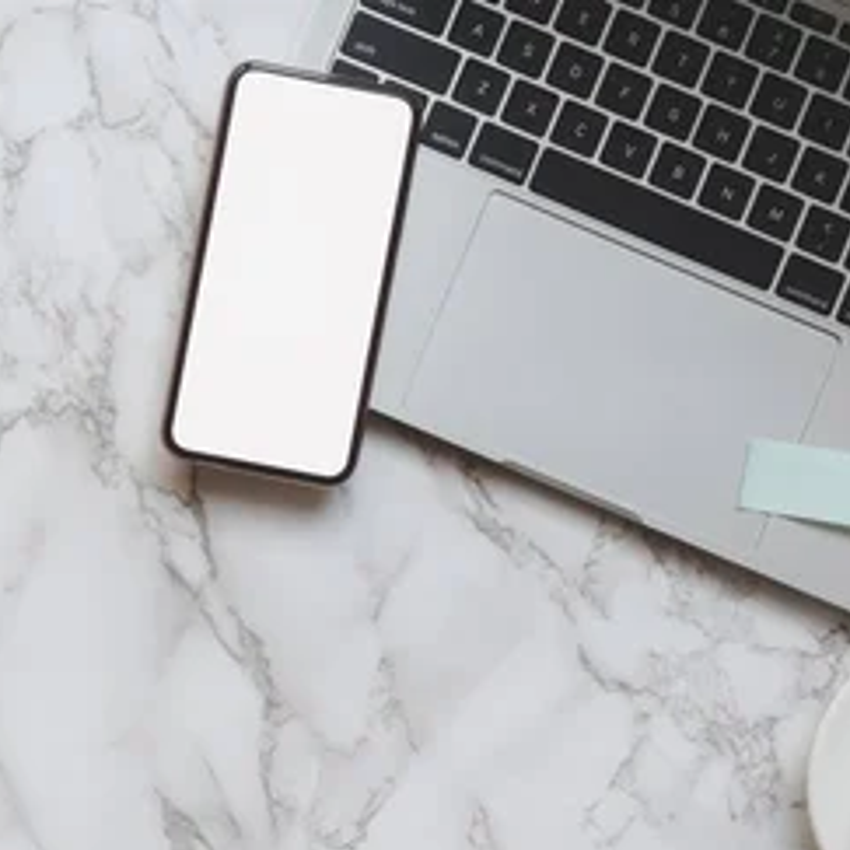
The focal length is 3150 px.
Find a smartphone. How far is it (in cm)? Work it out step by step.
Pixel: (292, 274)
Edges: (257, 470), (327, 78)
Apparent size = √((327 - 257)² + (470 - 78)²) = 398 px
Physical size ≈ 14.2 cm
Distance = focal length · physical size / apparent size = 3150 · 14.2 / 398 = 112.4 cm
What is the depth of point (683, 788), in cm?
113.7
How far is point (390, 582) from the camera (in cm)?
113.6
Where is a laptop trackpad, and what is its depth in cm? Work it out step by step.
Pixel: (613, 372)
Edges: (442, 309), (795, 438)
Apparent size = √((795 - 442)² + (438 - 309)²) = 376 px
Physical size ≈ 13.4 cm
Distance = focal length · physical size / apparent size = 3150 · 13.4 / 376 = 112.3 cm
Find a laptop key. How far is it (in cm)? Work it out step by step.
Pixel: (659, 218)
Edges: (540, 169), (774, 271)
Apparent size = √((774 - 540)² + (271 - 169)²) = 255 px
Physical size ≈ 9.1 cm
Distance = focal length · physical size / apparent size = 3150 · 9.1 / 255 = 112.4 cm
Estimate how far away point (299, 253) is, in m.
1.13
